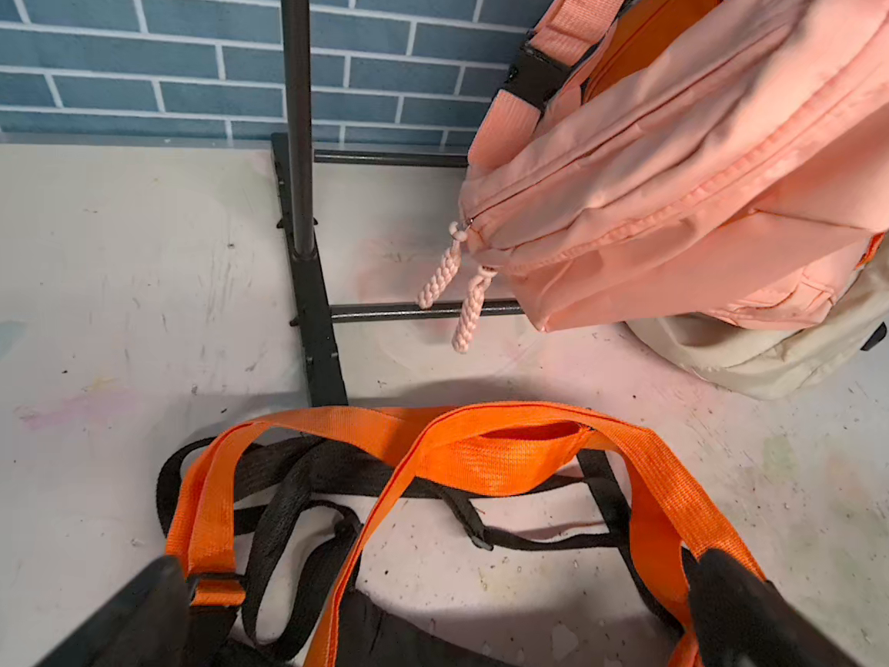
claw alignment to the pink bag at (717, 154): right 0.111 meters, then up 0.031 meters
the pink bag at (717, 154) along-axis offset from the jaw tips: 0.140 meters
